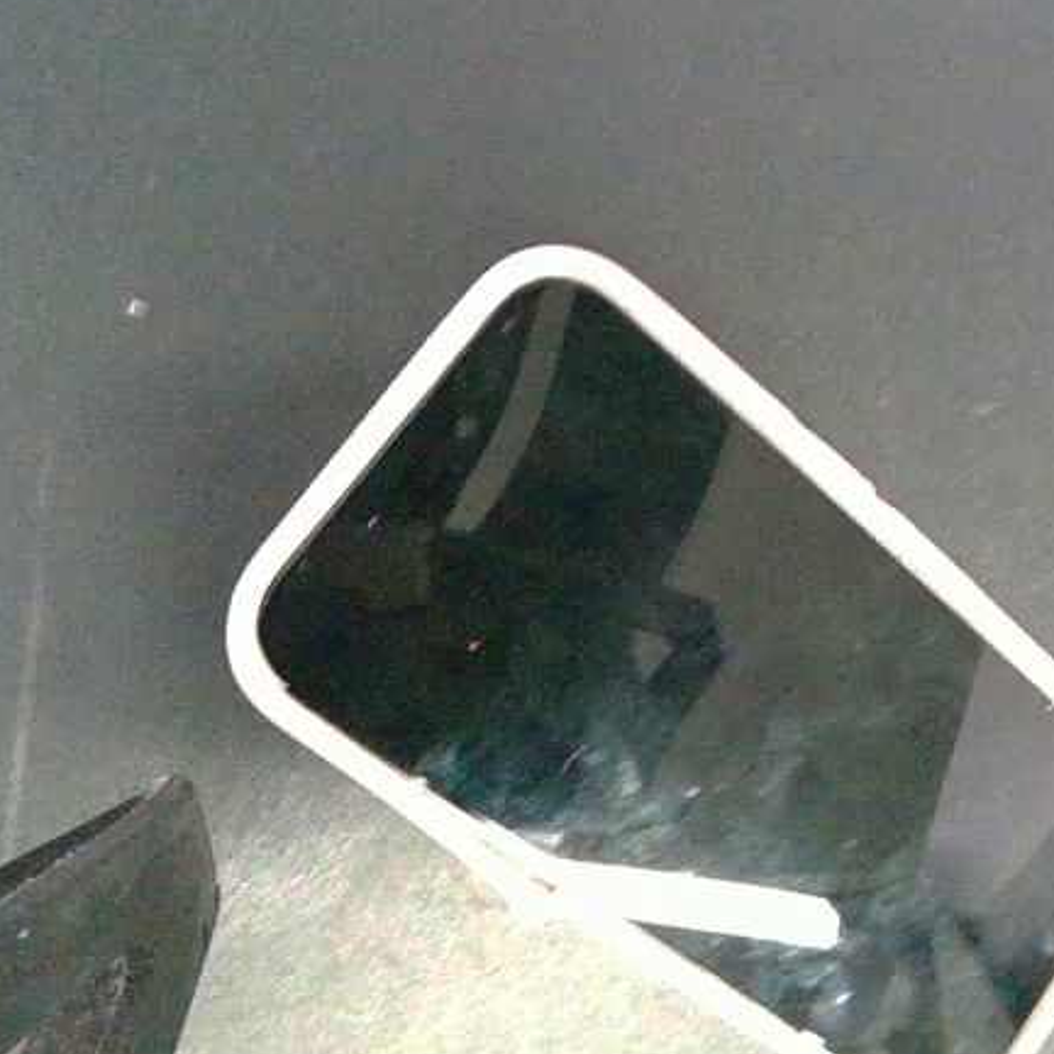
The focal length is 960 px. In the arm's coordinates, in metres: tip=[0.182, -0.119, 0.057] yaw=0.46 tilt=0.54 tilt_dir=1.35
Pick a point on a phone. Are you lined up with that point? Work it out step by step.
Phone: pixel (584, 606)
Spot straight below the gripper: (542, 733)
Gap right in the image ≈ 0.006 m
Gap up in the image ≈ 0.018 m
Image right, in the arm's axes = (cos(yaw), sin(yaw)) = (cos(0.46), sin(0.46)) = (0.896, 0.444)
Image up, in the arm's axes = (-sin(yaw), cos(yaw)) = (-0.444, 0.896)
Move = gap right × image right + gap up × image up = 0.006 × (0.896, 0.444) + 0.018 × (-0.444, 0.896) = (-0.003, 0.019) m
Target = tip + move = (0.182, -0.119) + (-0.003, 0.019) = (0.179, -0.100) m
Length of the move = √((-0.003)² + 0.019²) = 0.019 m
Lined up (within 0.02 m)? 0.019 < 0.02, so yes
